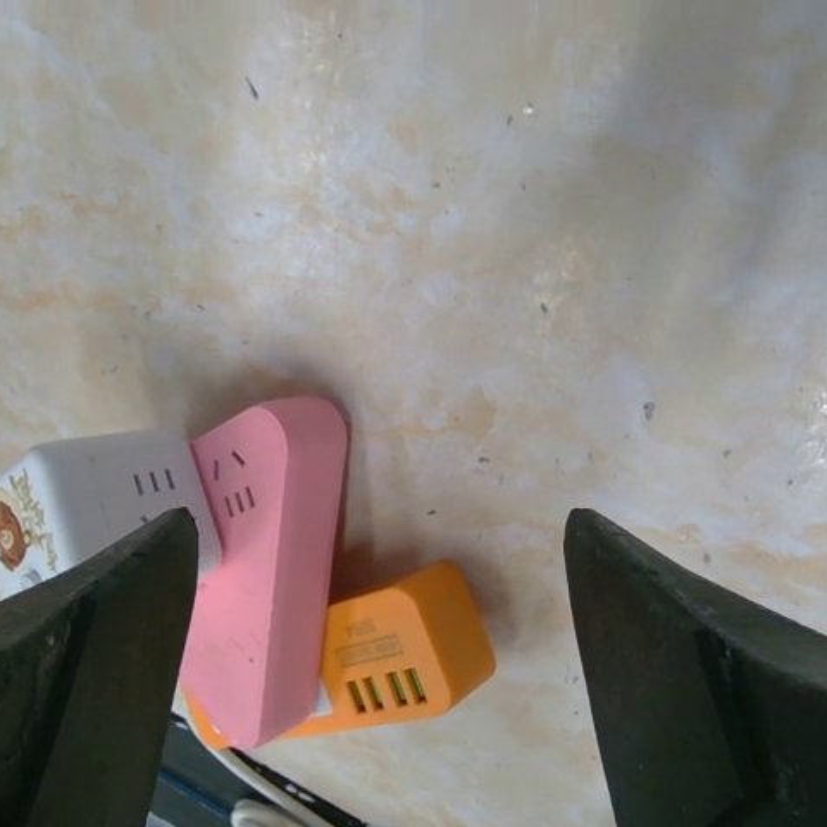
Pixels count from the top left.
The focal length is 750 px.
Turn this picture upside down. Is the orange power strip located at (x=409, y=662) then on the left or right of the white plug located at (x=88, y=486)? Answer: Left.
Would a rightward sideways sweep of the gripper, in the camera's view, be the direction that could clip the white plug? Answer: No.
